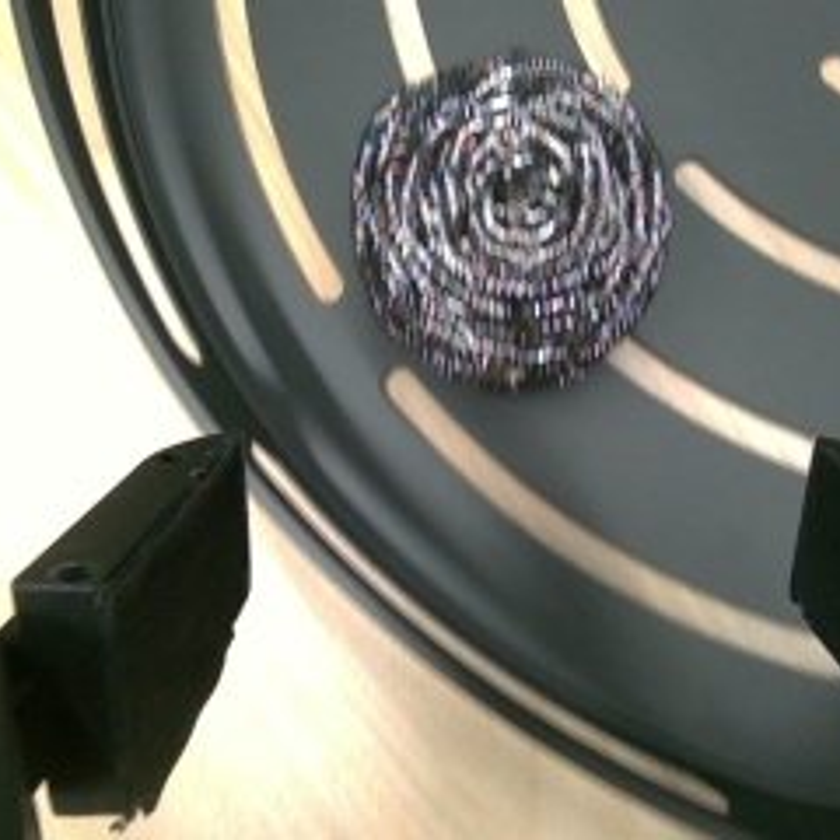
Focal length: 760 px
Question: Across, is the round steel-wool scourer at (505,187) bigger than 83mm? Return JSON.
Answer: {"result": false}

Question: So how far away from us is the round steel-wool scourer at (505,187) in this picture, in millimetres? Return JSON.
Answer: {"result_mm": 135}

